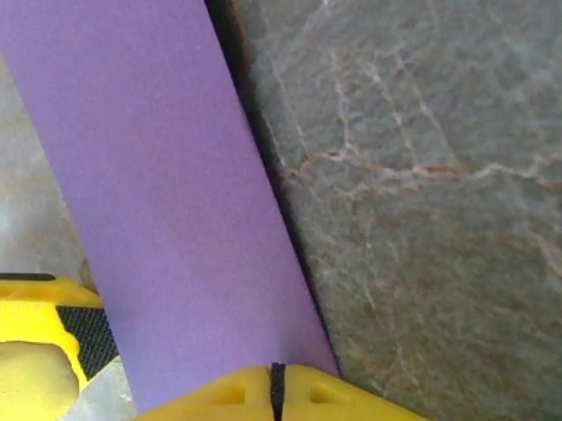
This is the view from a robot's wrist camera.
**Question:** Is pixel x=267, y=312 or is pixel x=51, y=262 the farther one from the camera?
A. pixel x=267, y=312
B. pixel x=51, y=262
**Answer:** B. pixel x=51, y=262

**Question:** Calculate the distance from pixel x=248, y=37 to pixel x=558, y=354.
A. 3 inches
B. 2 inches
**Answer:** B. 2 inches

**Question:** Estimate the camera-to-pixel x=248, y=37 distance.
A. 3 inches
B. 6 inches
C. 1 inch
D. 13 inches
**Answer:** A. 3 inches

